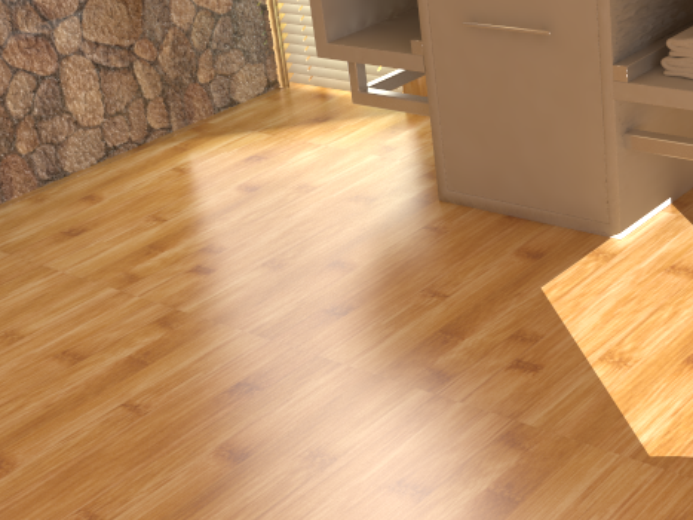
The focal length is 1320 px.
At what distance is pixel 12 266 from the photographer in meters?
2.95

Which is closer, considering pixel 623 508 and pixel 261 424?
pixel 623 508

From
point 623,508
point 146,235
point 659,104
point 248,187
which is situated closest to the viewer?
point 623,508

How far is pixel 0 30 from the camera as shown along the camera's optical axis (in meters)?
3.19

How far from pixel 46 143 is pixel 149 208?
1.22 feet

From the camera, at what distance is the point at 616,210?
2654 millimetres

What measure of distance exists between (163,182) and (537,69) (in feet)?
3.60

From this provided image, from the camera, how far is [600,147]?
2.62 metres

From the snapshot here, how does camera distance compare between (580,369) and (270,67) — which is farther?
(270,67)

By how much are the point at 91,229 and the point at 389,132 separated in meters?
0.83

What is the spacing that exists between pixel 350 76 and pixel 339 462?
1.24 m

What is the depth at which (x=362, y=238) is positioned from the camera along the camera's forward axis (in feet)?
9.35

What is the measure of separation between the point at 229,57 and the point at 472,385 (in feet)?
5.85

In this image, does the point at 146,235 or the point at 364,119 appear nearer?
the point at 146,235

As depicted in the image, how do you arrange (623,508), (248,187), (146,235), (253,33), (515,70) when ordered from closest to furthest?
(623,508) < (515,70) < (146,235) < (248,187) < (253,33)

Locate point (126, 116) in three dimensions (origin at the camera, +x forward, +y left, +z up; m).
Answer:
(3.51, 0.58, 0.38)

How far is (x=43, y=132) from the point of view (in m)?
3.34

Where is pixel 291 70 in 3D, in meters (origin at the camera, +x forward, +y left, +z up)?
(3.89, 0.16, 0.56)

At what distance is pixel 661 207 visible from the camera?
2.78m

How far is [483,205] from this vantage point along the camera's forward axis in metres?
2.90

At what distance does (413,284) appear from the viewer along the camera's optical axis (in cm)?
261

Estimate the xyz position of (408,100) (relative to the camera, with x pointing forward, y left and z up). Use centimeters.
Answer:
(297, -14, 36)

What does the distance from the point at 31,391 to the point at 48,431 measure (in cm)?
16
